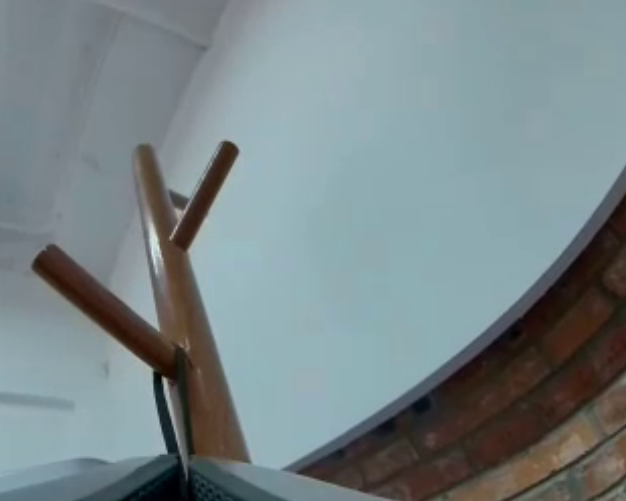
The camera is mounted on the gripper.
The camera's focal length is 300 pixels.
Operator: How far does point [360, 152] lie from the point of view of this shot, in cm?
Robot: Approx. 59.6 centimeters.
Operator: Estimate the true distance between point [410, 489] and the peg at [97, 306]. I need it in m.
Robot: Approx. 0.565 meters.
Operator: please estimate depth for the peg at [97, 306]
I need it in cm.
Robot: Approx. 11.6 centimeters.
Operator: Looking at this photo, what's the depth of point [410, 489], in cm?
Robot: Approx. 44.3 centimeters.
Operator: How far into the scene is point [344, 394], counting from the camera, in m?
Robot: Approx. 0.455 meters.
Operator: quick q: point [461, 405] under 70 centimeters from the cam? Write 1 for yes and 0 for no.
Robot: 1
